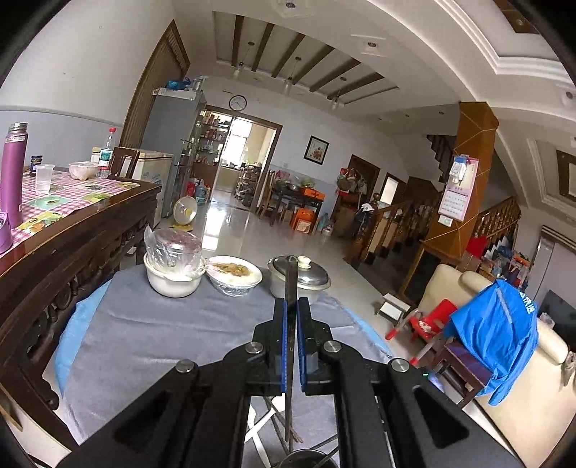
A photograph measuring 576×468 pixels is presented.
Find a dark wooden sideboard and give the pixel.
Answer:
(72, 252)

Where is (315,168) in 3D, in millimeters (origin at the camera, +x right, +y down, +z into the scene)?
(639, -1815, 4840)

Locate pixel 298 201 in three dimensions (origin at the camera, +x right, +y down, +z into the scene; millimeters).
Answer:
(226, -952, 4536)

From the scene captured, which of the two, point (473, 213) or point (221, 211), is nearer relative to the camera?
point (473, 213)

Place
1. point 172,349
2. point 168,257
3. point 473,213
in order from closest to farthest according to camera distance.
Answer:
point 172,349, point 168,257, point 473,213

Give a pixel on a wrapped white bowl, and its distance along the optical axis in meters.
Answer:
[172, 273], 0.491 meters

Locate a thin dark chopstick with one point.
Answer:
[291,277]

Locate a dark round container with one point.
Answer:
(302, 457)

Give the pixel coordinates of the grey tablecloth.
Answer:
(162, 331)

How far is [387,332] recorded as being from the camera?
1.838m

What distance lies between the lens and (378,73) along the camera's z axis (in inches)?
84.12

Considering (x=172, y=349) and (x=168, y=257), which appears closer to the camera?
(x=172, y=349)

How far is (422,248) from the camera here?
2.163 metres

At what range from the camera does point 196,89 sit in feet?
7.198

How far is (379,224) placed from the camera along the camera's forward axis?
3295 millimetres

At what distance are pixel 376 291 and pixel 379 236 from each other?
1.037 meters

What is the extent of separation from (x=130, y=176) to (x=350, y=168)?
4.966 m

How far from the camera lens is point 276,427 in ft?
0.945

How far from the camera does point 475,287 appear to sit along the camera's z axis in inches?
49.83

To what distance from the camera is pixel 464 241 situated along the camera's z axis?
1.834 metres

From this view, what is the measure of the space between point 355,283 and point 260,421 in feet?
8.856

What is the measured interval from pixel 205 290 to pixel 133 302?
0.745 feet
